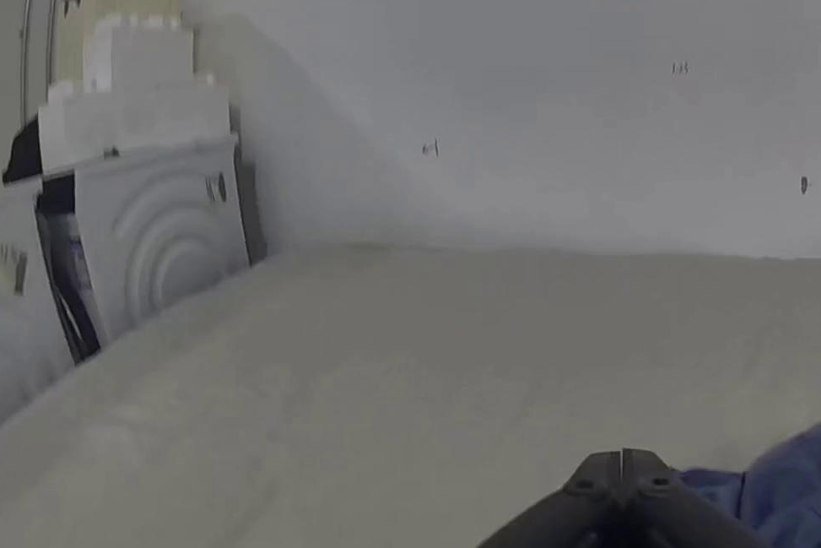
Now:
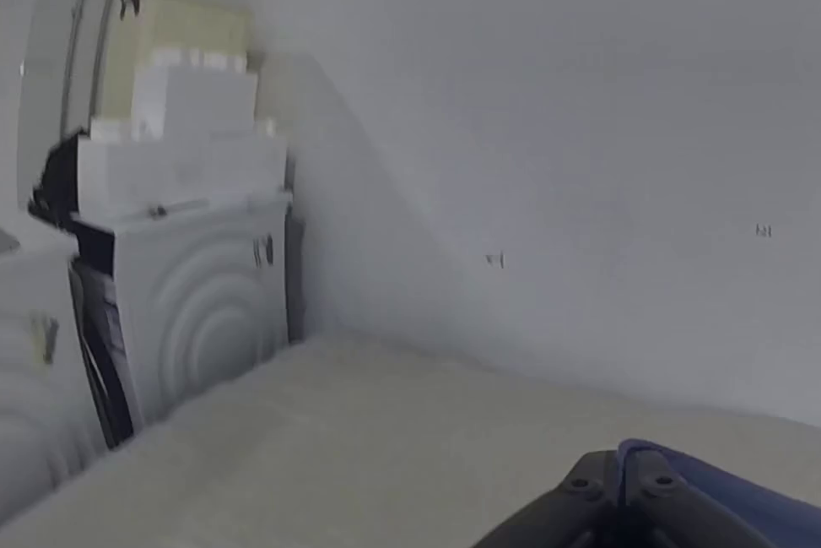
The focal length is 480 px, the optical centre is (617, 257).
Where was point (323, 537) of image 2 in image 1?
[260, 381]
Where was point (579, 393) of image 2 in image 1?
[527, 256]
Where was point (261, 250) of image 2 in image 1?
[214, 187]
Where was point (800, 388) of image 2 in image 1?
[753, 222]
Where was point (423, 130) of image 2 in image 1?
[348, 47]
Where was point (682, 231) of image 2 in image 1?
[600, 82]
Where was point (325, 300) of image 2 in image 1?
[284, 234]
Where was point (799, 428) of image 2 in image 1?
[758, 260]
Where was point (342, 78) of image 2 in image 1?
[271, 22]
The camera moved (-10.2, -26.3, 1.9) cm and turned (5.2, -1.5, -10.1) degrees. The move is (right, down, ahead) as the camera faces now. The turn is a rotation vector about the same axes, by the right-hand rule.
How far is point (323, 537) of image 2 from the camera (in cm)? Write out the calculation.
Same point in image 1: (260, 381)
Lens distortion: too large to triangulate
Estimated depth ≈ 52.2 cm
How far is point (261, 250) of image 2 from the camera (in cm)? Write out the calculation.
Same point in image 1: (214, 187)
Lens distortion: too large to triangulate
Estimated depth ≈ 101.4 cm
